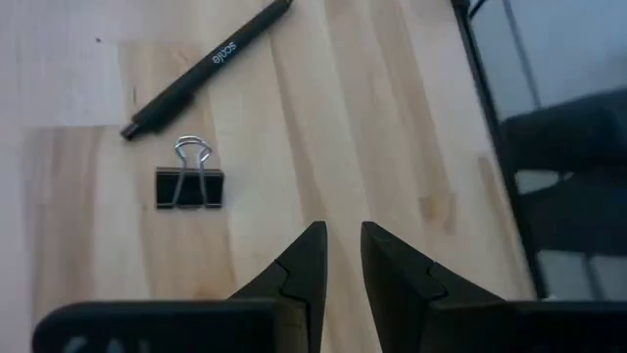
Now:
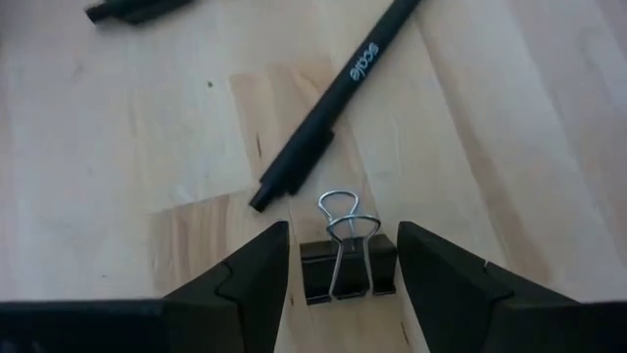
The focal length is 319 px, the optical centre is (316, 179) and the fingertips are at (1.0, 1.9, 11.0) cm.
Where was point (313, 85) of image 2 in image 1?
[186, 61]
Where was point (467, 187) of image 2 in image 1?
[284, 152]
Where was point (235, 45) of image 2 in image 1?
[125, 17]
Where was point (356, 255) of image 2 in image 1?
[195, 174]
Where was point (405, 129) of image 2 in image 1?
[247, 105]
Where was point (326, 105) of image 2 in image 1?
[191, 76]
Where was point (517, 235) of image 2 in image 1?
[310, 185]
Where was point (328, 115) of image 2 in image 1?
[192, 83]
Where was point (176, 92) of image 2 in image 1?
[66, 40]
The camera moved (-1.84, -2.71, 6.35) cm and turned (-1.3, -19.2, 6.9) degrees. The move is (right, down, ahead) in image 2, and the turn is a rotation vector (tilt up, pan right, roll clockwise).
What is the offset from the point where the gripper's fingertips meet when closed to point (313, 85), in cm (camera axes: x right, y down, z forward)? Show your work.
In image 1: (186, 61)
Lens distortion: small, but the parallax is too slight for a reliable depth
Estimated depth ~ 13.4 cm
Right of the camera = (x - centre x) * depth / focal length = (313 - 316) * 13.4 / 319 = -0.1 cm
Down from the camera = (y - centre y) * depth / focal length = (85 - 179) * 13.4 / 319 = -3.9 cm
From the fingertips = (right, down, depth) - fingertips = (-0.1, -3.9, 13.4) - (1.0, 1.9, 11.0) = (-1.1, -5.8, 2.4) cm
Is that point where the fingertips would close? no
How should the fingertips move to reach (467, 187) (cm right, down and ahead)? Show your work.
In image 1: (284, 152)
Lens distortion: small
Without the rotation = (284, 152) rotated by (1.3, 19.2, -6.9) degrees = (389, 142)
Disparity in x = 389 - 467 = -78 px
Pixels from centre = 389 - 316 = 73 px
Depth = (focal length * move right - pixels from centre * move ahead) / disparity = (319 * (-1.84) - 73 * 6.35) / (-78) = (-586.96 - 463.55) / (-78) = -1050.51 / (-78) = 13.5 cm
Right of the camera = (x - centre x) * depth / focal length = (467 - 316) * 13.5 / 319 = 6.4 cm
Down from the camera = (y - centre y) * depth / focal length = (187 - 179) * 13.5 / 319 = 0.3 cm
From the fingertips = (right, down, depth) - fingertips = (6.4, 0.3, 13.5) - (1.0, 1.9, 11.0) = (5.4, -1.6, 2.5) cm
Is that point where the fingertips would close? no
